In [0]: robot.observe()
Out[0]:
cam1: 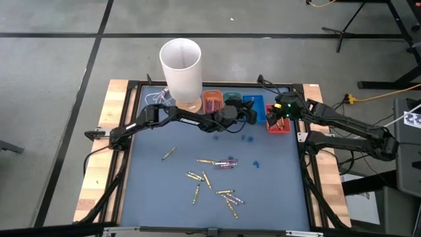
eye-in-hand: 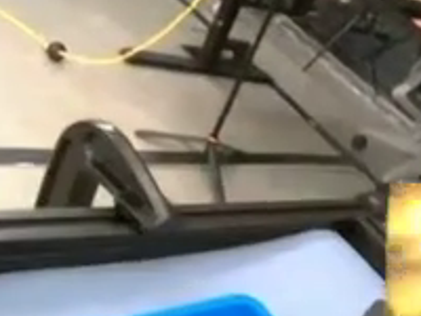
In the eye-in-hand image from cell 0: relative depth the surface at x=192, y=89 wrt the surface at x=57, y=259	95.4 inches.
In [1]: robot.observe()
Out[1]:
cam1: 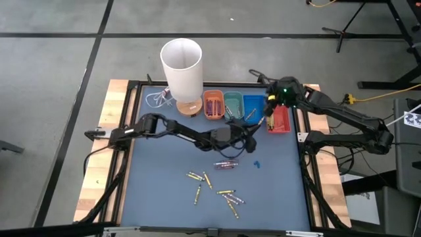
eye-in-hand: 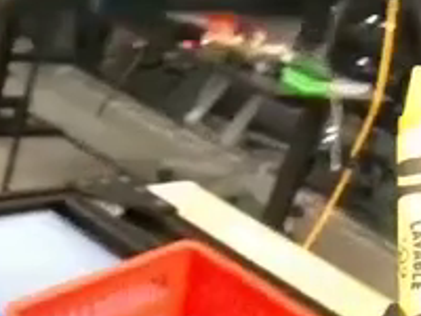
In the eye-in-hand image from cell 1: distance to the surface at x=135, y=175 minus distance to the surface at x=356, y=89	34.6 inches.
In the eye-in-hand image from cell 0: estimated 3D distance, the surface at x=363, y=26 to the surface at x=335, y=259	132.4 inches.
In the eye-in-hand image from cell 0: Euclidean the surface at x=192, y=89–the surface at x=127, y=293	96.2 inches.
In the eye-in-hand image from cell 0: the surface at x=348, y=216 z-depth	16.8 inches.
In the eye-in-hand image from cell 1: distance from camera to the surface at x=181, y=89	142.7 inches.
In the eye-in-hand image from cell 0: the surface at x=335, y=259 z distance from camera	15.5 inches.
